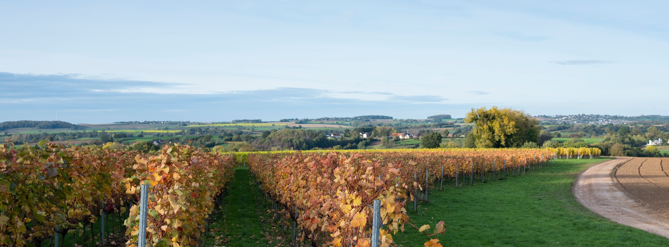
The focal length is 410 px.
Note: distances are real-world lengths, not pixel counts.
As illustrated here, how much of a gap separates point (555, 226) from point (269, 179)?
30.6 ft

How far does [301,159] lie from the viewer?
9.64 m

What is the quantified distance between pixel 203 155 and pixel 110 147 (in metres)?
3.33

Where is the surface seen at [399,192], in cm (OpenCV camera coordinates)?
(99, 104, 612)

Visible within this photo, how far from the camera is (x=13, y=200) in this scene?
5326 millimetres

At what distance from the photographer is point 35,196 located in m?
5.30

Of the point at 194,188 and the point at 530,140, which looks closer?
the point at 194,188

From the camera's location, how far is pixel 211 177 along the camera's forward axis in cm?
734

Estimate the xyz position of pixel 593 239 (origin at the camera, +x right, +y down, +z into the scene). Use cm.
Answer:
(679, 304, 1033)

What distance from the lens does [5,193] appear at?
4.83m

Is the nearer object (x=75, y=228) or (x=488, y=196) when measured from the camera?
(x=75, y=228)

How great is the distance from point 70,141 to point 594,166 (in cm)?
4330

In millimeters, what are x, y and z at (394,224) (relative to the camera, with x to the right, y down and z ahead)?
(663, 1115, 4447)

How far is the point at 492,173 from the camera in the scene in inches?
1226

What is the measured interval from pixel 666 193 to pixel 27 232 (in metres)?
24.7

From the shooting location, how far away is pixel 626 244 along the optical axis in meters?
9.70

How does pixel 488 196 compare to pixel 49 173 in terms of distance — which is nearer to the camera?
pixel 49 173

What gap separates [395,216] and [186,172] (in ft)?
10.7

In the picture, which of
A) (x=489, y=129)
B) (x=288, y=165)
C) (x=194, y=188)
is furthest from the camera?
(x=489, y=129)

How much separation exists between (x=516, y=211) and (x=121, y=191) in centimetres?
1339

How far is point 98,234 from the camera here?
982cm

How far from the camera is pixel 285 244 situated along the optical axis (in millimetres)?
10007

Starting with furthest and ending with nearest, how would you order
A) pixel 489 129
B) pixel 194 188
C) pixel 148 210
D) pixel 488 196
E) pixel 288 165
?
1. pixel 489 129
2. pixel 488 196
3. pixel 288 165
4. pixel 194 188
5. pixel 148 210
